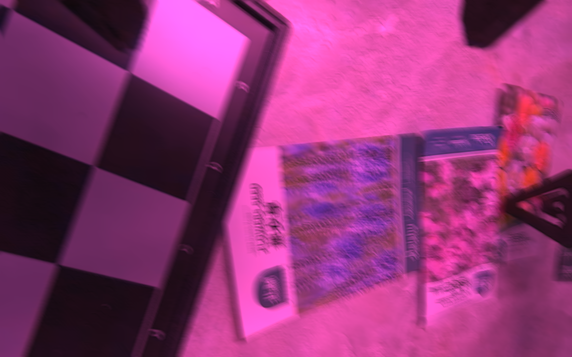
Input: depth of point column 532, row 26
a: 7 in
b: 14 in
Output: b
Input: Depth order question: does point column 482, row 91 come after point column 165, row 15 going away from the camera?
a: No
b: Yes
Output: b
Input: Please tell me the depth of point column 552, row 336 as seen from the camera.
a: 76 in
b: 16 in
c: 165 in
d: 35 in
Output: b
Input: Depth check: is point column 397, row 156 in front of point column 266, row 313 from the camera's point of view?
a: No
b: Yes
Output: a
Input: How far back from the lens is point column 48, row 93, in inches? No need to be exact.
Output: 6 in
